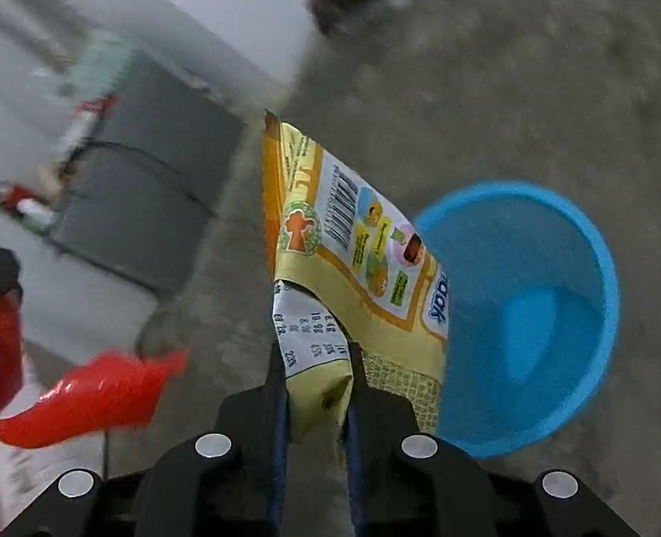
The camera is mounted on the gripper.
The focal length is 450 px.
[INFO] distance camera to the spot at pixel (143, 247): 110 centimeters
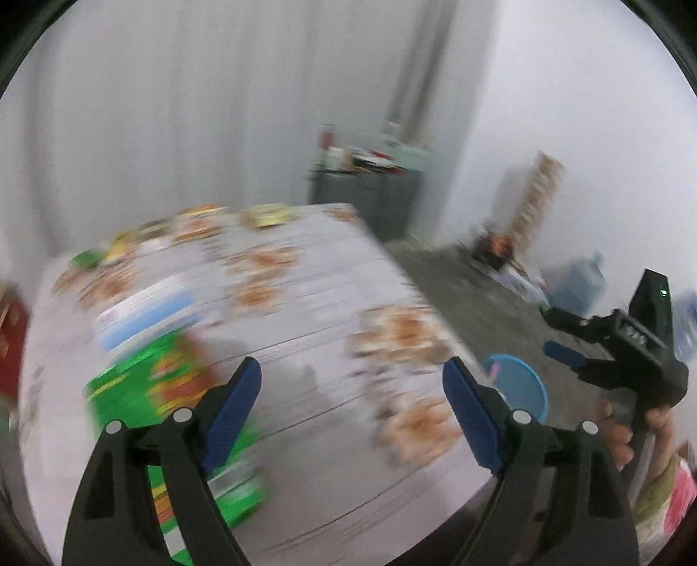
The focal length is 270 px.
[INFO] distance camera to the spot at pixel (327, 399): 25 centimeters
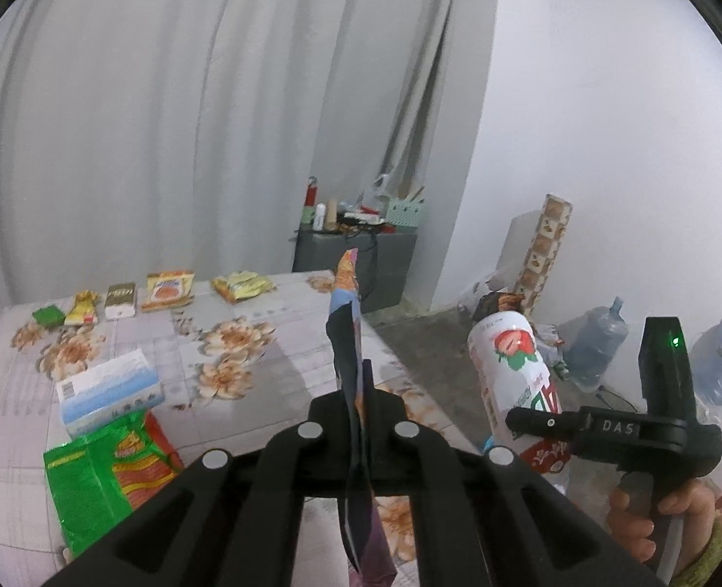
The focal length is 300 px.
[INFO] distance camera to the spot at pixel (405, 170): 151 centimeters
